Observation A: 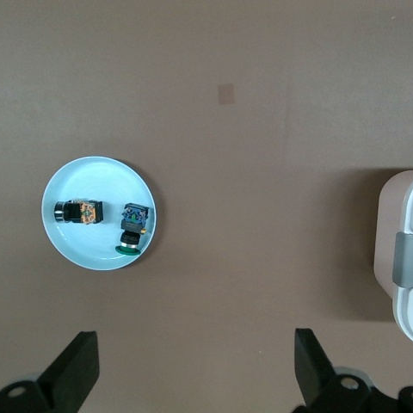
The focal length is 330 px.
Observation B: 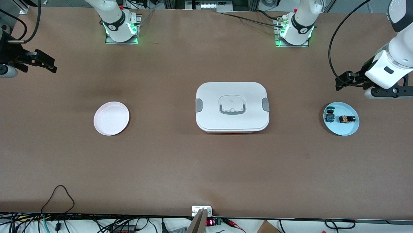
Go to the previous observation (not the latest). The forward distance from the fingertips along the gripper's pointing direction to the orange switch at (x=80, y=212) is 35.5 cm.
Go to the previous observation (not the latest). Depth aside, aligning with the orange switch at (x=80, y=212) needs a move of 20.6 cm left and 2.7 cm up.
